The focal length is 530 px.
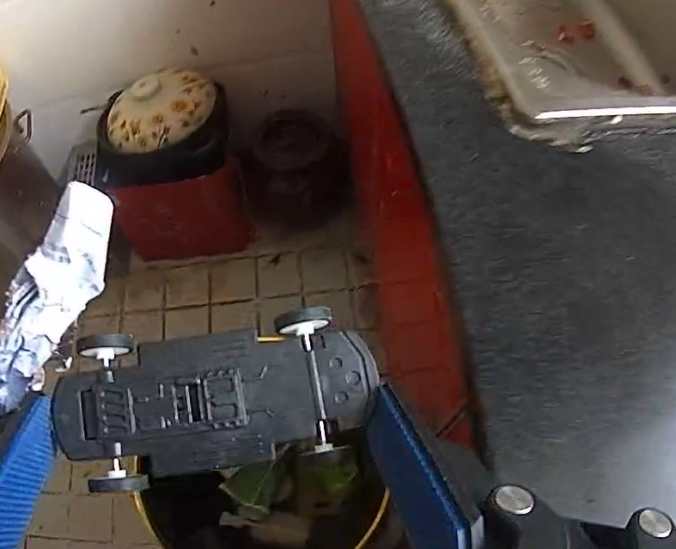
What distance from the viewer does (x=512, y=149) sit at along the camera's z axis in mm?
276

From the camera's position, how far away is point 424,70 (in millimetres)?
309

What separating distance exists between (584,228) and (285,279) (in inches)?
35.18

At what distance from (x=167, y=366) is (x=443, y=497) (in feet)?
0.219

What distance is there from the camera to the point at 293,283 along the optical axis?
1.107m

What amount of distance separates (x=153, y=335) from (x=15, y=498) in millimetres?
1030

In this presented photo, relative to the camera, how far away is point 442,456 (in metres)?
0.094

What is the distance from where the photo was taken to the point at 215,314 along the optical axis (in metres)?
1.076

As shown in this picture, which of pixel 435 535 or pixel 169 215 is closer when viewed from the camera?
pixel 435 535

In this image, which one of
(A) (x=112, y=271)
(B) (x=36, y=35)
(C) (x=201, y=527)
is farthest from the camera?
(A) (x=112, y=271)

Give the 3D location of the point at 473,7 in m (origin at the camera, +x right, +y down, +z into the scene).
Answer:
(0.103, -0.181, 0.327)

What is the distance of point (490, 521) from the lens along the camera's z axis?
78 mm

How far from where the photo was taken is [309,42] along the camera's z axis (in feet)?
3.252

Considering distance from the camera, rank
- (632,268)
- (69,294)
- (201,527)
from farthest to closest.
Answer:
(201,527)
(632,268)
(69,294)

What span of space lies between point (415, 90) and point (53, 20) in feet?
2.802

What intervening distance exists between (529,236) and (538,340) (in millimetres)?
54

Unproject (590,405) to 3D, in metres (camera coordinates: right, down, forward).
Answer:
(0.115, 0.056, 0.210)

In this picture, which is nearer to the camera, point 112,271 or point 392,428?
point 392,428

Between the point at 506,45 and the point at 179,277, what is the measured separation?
37.05 inches

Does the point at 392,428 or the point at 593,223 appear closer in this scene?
the point at 392,428

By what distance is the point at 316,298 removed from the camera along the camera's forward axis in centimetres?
108.9

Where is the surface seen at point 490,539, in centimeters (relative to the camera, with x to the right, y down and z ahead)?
(2.7, 4.2, 7.6)

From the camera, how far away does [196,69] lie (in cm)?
99.8
